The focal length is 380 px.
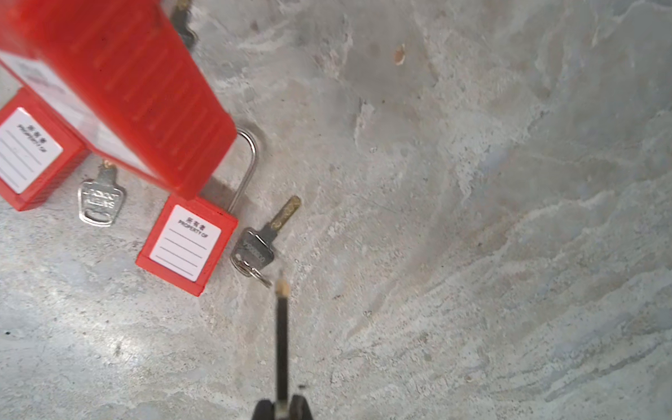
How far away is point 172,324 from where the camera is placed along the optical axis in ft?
0.698

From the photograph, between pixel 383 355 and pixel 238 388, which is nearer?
pixel 238 388

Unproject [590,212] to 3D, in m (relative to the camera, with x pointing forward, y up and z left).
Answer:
(0.290, -0.002, -0.167)

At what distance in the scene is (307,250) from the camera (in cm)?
23.3

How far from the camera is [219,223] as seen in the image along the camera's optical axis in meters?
0.195

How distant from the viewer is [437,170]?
9.96 inches

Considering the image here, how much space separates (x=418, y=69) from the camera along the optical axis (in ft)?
0.793

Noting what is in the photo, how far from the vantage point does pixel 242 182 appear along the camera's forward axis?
0.701 ft

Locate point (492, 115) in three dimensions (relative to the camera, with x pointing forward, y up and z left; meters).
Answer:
(0.260, 0.055, -0.095)

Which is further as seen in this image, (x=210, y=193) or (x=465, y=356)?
(x=465, y=356)

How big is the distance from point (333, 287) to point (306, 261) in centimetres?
2.4

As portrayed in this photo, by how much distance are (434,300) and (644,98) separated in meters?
0.190

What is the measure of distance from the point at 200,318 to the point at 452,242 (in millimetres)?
165

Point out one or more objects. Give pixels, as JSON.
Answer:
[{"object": "key", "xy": [281, 339]}]

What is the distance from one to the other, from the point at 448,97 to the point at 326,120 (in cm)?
7.9

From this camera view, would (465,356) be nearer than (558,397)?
Yes

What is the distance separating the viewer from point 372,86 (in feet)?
0.768

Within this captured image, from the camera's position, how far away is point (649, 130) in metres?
0.296
